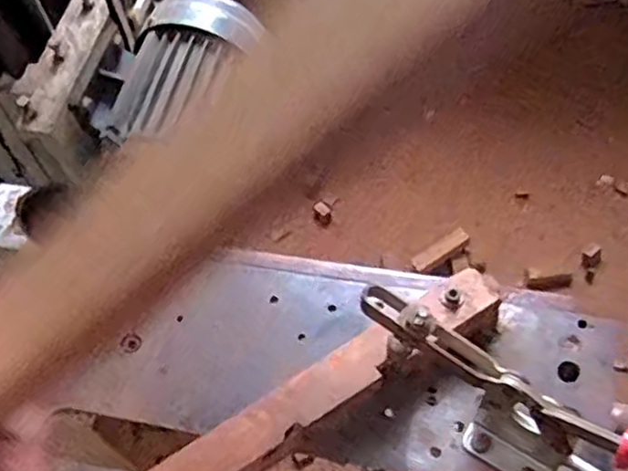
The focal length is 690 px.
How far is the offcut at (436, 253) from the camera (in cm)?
159.7
